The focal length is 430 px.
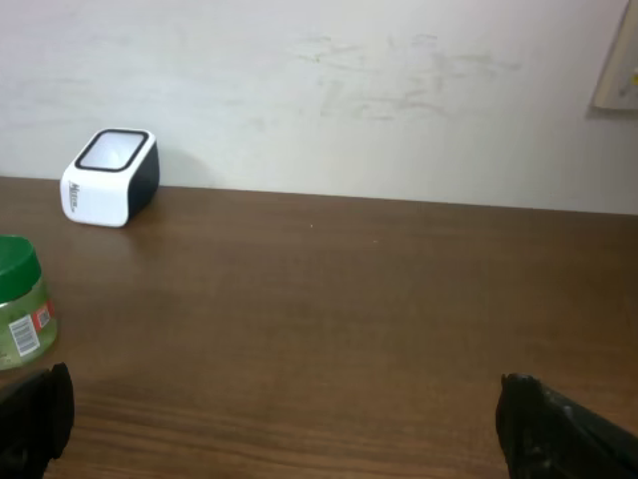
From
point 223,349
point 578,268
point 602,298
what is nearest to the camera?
point 223,349

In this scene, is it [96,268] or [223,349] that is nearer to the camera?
[223,349]

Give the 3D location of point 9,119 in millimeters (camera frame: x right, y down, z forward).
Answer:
(-452, -176, 582)

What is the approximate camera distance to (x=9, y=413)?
0.073 meters

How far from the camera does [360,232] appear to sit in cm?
54.1

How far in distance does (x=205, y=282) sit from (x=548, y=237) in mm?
424

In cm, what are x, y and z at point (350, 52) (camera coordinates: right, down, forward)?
(3.8, -23.3, 54.3)

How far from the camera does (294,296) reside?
1.364 feet

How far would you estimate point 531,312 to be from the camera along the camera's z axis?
0.424m

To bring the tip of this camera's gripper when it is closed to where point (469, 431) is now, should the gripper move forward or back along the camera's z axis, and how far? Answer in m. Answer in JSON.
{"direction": "forward", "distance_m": 0.205}

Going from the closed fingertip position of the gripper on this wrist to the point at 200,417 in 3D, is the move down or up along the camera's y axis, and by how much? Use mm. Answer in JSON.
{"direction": "down", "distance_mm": 86}

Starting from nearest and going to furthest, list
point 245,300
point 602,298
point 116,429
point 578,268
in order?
point 116,429 < point 245,300 < point 602,298 < point 578,268

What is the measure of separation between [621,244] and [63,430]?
2.076 ft

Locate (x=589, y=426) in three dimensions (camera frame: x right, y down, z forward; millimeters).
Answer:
(43, 30, 74)

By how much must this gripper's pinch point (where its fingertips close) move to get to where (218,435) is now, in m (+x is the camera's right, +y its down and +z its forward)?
(-0.055, 0.093, 0.181)

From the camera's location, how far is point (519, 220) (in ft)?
1.980

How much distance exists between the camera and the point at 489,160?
609 mm

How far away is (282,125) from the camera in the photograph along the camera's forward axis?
58.7 cm

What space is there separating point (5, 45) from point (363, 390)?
0.625 m

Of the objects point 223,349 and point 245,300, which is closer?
point 223,349

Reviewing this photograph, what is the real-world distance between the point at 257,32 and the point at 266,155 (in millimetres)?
158

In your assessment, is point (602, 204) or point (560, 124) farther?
point (602, 204)

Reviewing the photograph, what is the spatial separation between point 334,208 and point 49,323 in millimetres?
381

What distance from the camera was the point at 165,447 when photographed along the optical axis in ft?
0.865

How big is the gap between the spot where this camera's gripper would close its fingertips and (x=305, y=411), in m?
0.222

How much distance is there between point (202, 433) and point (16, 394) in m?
0.225

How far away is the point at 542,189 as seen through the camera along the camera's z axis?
629 millimetres
